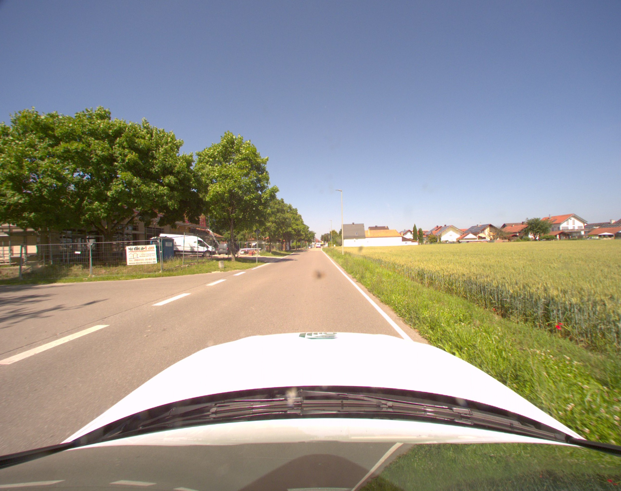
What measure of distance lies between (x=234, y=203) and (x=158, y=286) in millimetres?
11102

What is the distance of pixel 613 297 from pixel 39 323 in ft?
34.0

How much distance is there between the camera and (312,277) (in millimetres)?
10887

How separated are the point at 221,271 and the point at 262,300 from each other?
8.63m

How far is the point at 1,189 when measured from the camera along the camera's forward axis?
40.1 ft

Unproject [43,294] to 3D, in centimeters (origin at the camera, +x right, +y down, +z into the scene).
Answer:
(-998, 181, 855)

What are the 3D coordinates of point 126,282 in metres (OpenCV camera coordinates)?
(-8.58, 1.74, 10.61)

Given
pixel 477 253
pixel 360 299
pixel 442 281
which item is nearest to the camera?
pixel 360 299

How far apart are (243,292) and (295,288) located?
177cm

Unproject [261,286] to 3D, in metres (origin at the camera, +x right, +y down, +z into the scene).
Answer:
(-2.01, 1.57, 8.77)

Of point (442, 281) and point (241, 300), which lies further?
point (442, 281)

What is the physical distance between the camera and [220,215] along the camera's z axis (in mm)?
17898

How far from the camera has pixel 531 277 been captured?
4.83m

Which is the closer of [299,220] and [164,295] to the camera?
[164,295]

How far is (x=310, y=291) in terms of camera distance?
766 centimetres

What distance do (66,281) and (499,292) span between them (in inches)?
705

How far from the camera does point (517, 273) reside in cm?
574

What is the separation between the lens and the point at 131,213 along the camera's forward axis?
15.0 m

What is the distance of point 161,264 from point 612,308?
17.6 metres

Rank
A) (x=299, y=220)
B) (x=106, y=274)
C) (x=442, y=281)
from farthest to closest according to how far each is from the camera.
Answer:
(x=299, y=220)
(x=106, y=274)
(x=442, y=281)

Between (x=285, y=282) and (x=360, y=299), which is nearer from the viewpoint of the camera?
(x=360, y=299)

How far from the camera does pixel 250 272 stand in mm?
13351

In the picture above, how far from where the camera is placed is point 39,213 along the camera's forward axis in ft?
43.2
